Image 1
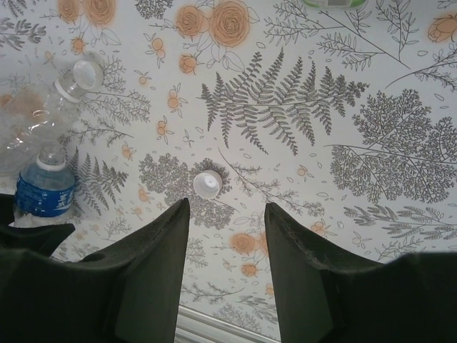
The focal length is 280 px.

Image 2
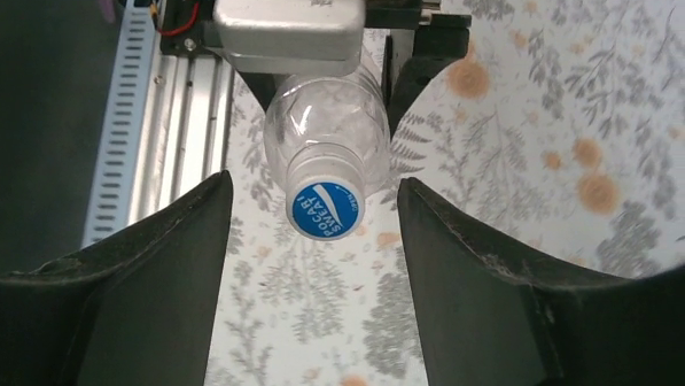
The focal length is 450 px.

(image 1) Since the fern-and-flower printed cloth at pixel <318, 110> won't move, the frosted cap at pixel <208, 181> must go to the right in the image to meet it.
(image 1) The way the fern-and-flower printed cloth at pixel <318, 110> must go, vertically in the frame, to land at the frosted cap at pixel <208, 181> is down.
